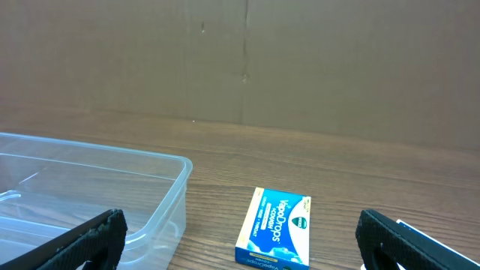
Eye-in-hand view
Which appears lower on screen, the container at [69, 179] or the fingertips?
The fingertips.
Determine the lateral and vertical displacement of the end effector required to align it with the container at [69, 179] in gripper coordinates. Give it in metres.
0.243 left and 0.132 down
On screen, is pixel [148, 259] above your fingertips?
No.
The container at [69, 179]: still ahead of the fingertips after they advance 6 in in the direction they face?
Yes.
